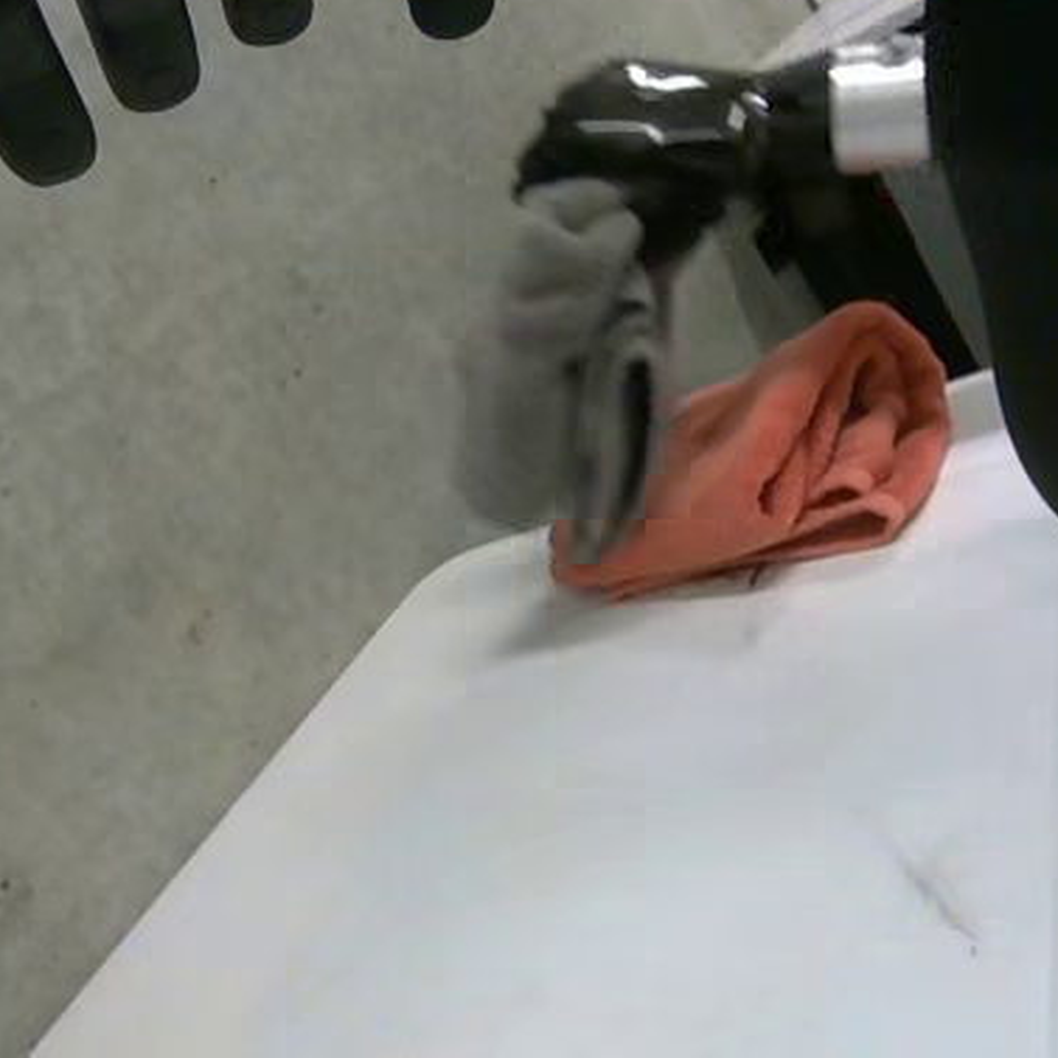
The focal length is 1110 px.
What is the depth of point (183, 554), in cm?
79.7
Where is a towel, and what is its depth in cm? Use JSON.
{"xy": [806, 456], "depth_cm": 60.0}
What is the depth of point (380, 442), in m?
0.990
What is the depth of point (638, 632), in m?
0.635
